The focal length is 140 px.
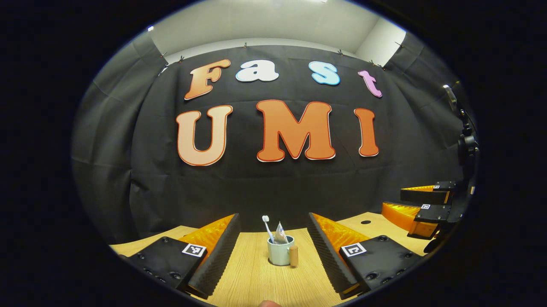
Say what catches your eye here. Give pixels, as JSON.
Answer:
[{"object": "toothpaste", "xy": [280, 235]}, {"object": "cup", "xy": [280, 255]}]

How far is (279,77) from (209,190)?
29.69 inches

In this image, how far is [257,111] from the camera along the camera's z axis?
1.986 ft

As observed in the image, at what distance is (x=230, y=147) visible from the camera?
0.582m

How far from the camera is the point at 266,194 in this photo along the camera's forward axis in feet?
1.947

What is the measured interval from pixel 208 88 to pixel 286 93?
436 millimetres

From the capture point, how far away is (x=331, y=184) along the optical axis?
62.5 cm

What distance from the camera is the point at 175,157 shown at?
57.3 cm

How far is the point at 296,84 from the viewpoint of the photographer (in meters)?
0.635

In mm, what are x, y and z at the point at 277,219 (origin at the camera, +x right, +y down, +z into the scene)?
(20, 347, 603)

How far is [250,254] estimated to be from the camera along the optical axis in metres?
0.406

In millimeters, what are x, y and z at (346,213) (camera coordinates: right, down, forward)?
(420, 366, 641)

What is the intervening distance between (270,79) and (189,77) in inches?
21.74

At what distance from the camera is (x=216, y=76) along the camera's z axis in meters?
0.629

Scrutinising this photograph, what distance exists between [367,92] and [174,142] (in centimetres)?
123.4
